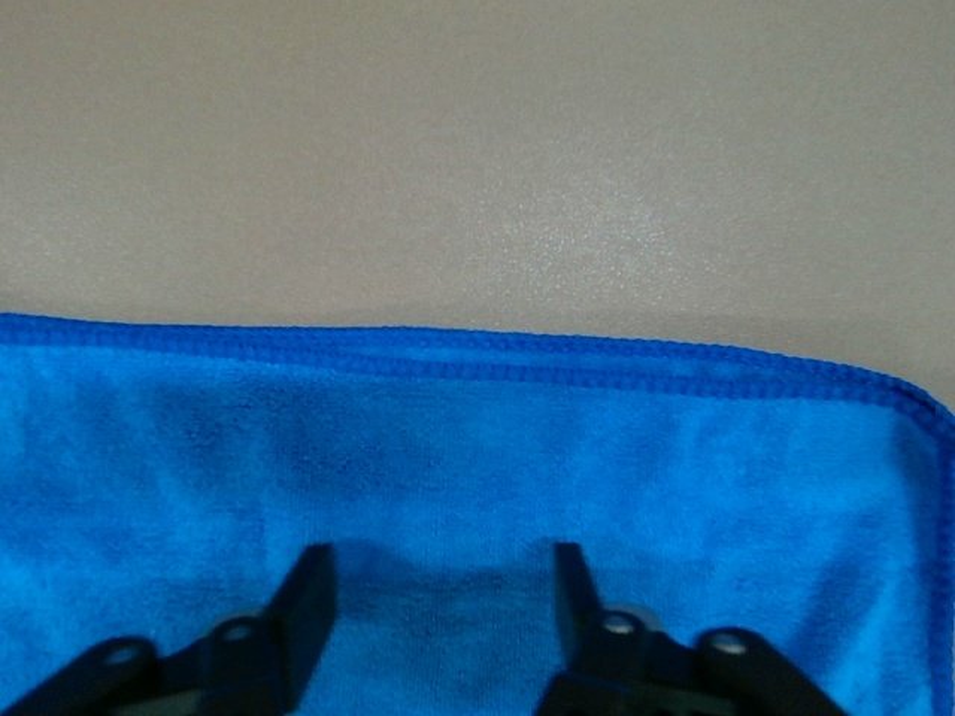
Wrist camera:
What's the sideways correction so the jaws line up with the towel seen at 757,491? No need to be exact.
0.08 m right.
